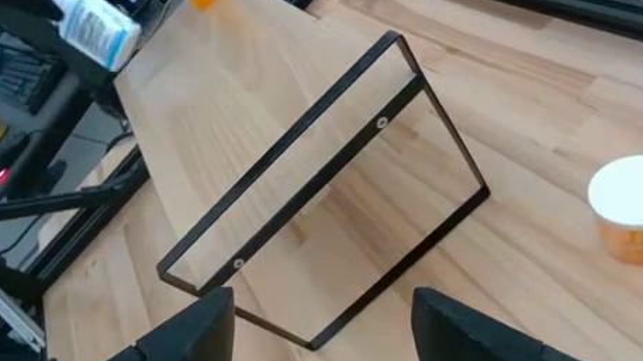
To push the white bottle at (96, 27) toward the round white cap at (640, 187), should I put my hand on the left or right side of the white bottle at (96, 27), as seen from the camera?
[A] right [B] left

B

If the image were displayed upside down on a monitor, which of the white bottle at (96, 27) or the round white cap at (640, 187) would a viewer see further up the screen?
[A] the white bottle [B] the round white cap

B

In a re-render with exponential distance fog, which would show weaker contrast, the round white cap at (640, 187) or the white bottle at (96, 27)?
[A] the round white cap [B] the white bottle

B

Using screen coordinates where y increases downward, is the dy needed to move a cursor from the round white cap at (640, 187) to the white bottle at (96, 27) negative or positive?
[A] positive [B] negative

B

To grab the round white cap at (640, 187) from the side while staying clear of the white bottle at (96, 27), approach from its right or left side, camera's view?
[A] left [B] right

B

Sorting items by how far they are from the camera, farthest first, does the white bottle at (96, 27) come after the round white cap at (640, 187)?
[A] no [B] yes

A

